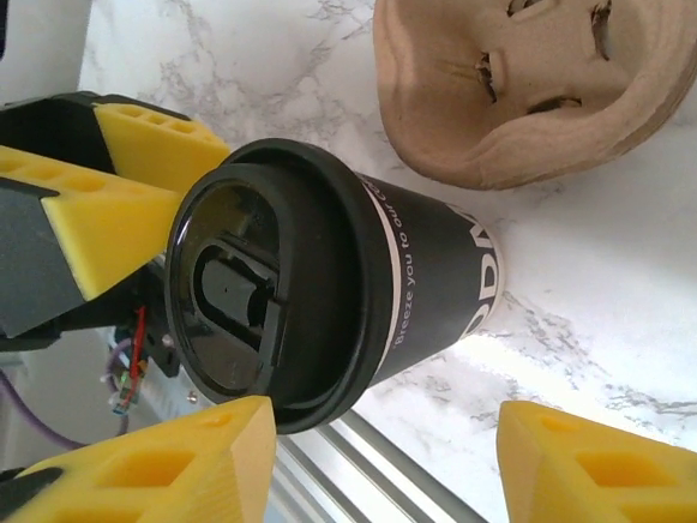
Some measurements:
### Would the black lid remain out ahead of the end effector after it moves 20 millimeters forward? Format: JSON
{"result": true}

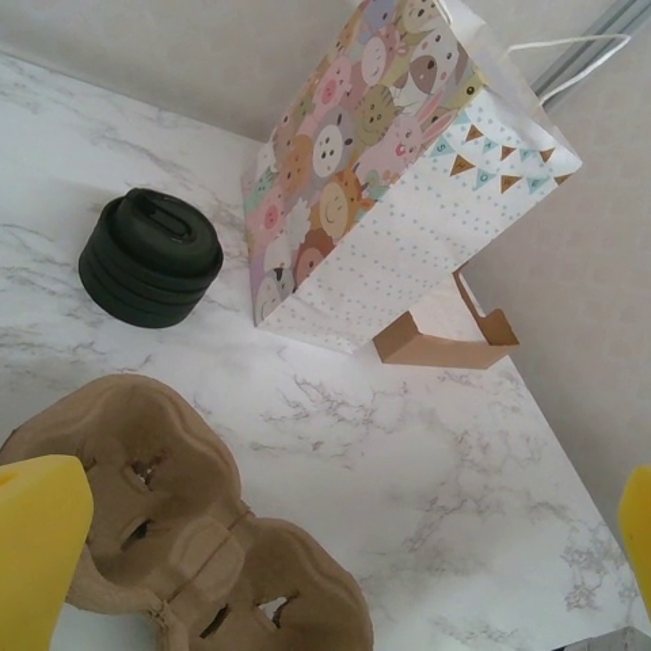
### Would the brown pulp cup carrier remain out ahead of the end effector after it moves 200 millimeters forward? Format: JSON
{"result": false}

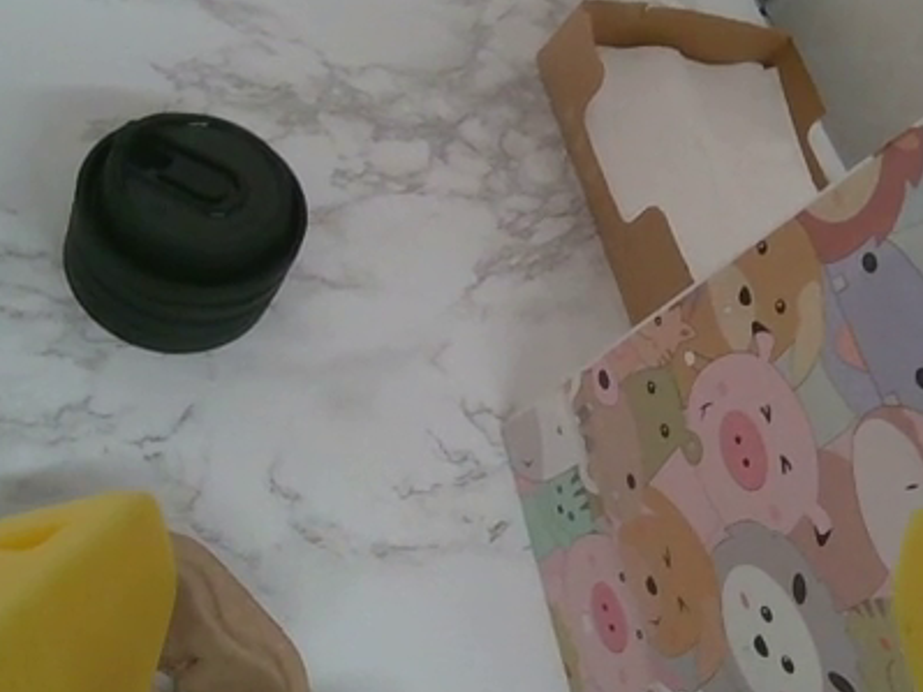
### Would the cartoon-printed bag seen at [722, 482] remain out ahead of the end effector after it moves 370 millimeters forward? Format: JSON
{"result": false}

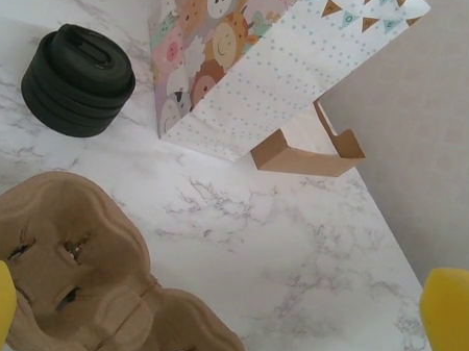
### Would the brown cup carrier remain out ahead of the end effector after it moves 88 millimeters forward? Format: JSON
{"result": true}

